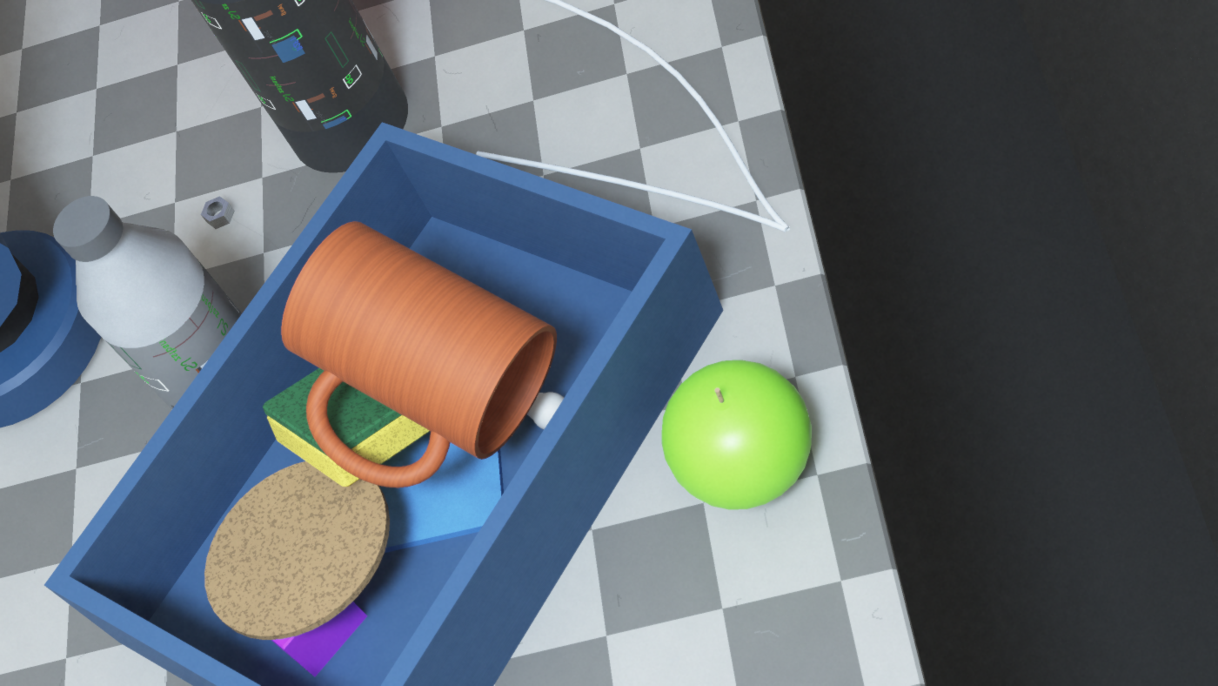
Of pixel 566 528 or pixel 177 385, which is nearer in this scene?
pixel 566 528

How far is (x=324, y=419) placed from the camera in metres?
0.84

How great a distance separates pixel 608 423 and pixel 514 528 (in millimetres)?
78

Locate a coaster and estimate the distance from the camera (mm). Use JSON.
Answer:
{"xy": [295, 552], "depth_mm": 849}

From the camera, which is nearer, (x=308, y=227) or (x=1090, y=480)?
(x=308, y=227)

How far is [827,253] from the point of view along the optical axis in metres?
1.74

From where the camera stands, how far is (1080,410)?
1.58 m

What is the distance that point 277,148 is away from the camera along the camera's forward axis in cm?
106.3

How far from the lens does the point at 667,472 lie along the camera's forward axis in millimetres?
872

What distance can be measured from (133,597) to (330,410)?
0.14 metres

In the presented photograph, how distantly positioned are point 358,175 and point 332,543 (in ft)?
0.68

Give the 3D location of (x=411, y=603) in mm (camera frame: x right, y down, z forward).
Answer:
(-99, 130, 868)

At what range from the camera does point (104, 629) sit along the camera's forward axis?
2.894ft

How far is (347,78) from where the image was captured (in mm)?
985

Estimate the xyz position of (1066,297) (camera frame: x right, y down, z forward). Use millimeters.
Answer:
(433, -43, 1643)

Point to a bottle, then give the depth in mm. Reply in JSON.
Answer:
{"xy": [144, 295], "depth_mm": 856}

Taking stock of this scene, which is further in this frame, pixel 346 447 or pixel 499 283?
pixel 499 283

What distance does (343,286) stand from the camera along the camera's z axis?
32.10 inches

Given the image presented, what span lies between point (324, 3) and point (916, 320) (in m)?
0.87
